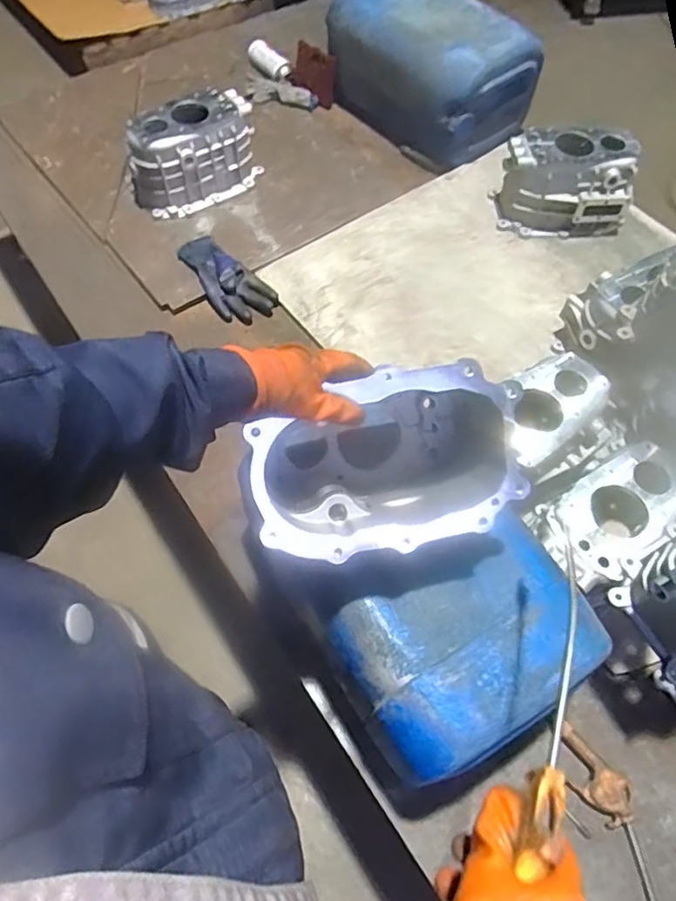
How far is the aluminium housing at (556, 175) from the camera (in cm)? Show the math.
Edge pixels: (490, 196), (633, 196)
True size ≈ 30.0 cm
Apparent size = 633 − 490 = 143 px
Focal length ≈ 600 px
Distance = focal length × true size / apparent size = 600 × 30.0 / 143 = 125.9 cm
